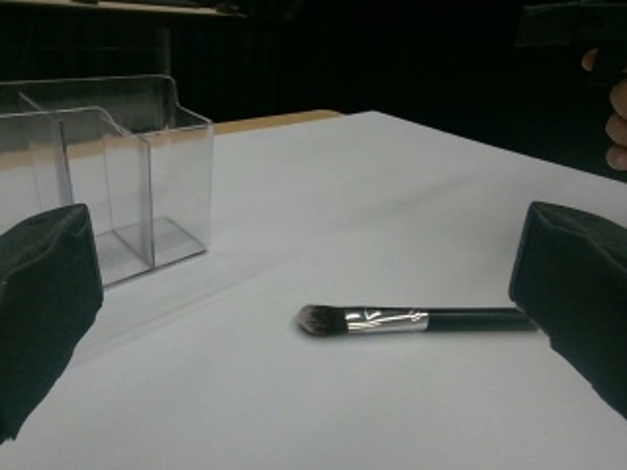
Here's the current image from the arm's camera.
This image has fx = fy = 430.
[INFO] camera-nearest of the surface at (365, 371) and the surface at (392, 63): The surface at (365, 371).
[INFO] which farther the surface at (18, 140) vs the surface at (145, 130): The surface at (145, 130).
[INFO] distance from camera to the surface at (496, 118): 36.5 inches.
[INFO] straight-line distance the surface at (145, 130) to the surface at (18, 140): 4.0 inches.
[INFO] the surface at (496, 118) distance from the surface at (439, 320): 31.9 inches.
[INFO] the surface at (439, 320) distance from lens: 9.4 inches.
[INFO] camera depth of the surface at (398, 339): 9.1 inches.
